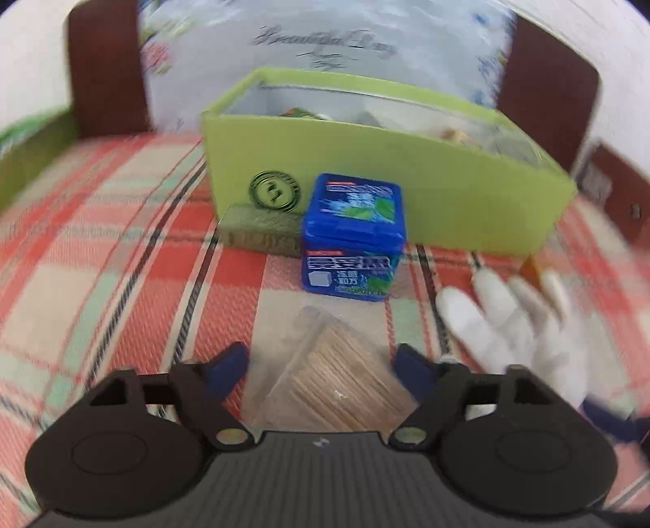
The distance between the lens and the small olive packet at column 260, row 232 is 7.4 inches.
Measured point to point, the small olive packet at column 260, row 232 and pixel column 300, row 308 are 2.2 inches apart.
The depth at pixel column 328, row 210 is 5.9 inches.
From the viewpoint of this photo, the blue mint tin at column 352, row 236 is 5.8 inches away.
The camera sees pixel column 136, row 218 at a depth of 8.6 inches.
